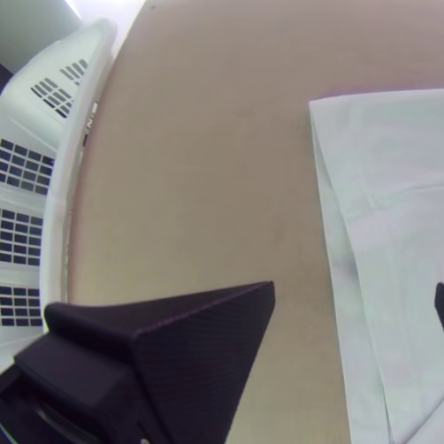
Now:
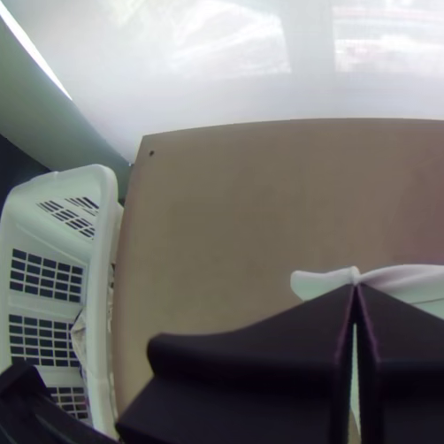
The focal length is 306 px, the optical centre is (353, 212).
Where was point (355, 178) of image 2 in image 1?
[336, 7]
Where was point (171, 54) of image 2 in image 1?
out of view
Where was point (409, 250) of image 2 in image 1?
[382, 58]
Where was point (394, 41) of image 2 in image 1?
out of view
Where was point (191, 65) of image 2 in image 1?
out of view
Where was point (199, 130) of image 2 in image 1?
out of view
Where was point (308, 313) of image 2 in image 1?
on the gripper
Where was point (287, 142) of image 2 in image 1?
out of view
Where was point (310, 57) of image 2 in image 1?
out of view
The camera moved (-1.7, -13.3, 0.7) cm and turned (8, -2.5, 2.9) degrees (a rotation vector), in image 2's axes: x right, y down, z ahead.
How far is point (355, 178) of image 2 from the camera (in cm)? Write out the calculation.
Match in image 1: (336, 7)
Lens distortion: too large to triangulate
Depth by eye ≈ 27.2 cm
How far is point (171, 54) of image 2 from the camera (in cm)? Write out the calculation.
Match in image 1: out of view, so can't triangulate
Depth by eye ≈ 41.9 cm
